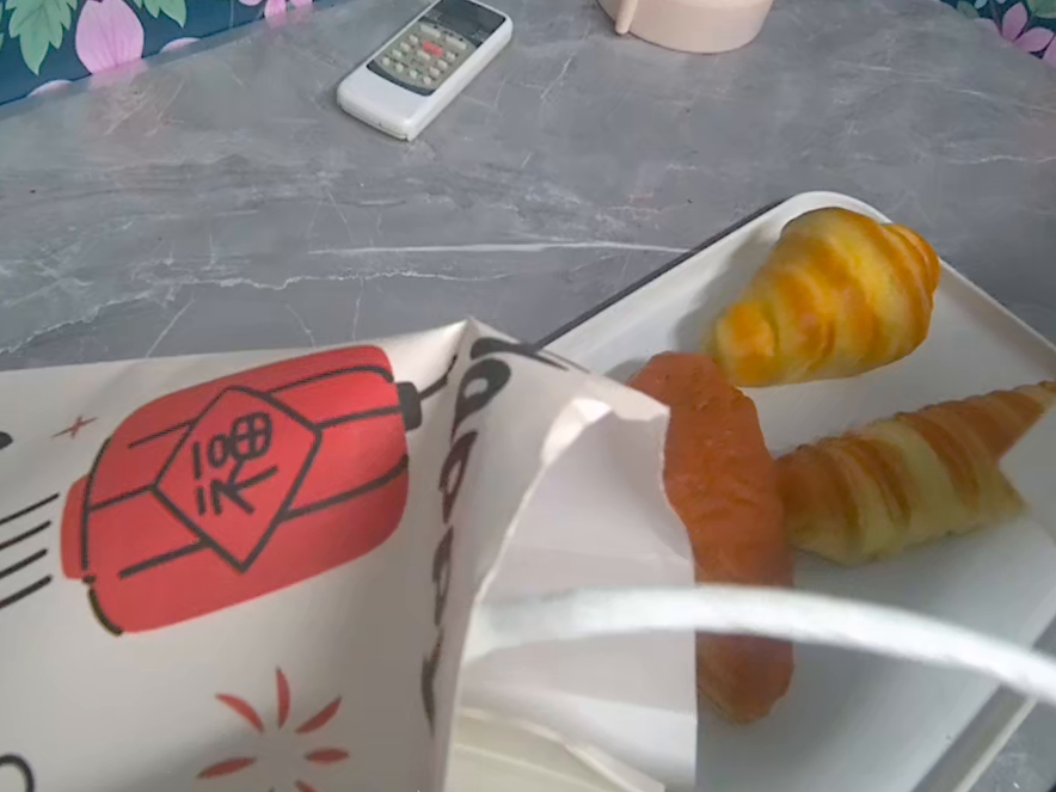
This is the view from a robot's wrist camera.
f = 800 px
Where should a highlight box go to cover the brown bun, left or right?

right

After exchanging the two side halves of this picture, would the right half contain the brown bun?

no

Turning the camera which way, left or right, would succeed in moving the horn roll toward the centre of the frame?

right

In standard image coordinates, is the x value of the horn roll greater than half the image width?

yes

Which vertical edge of the frame is the closest one to the croissant, left or right?

right

If I flick the croissant sideways toward whichever left-or-right border of the image is farthest, does it go right or left?

left

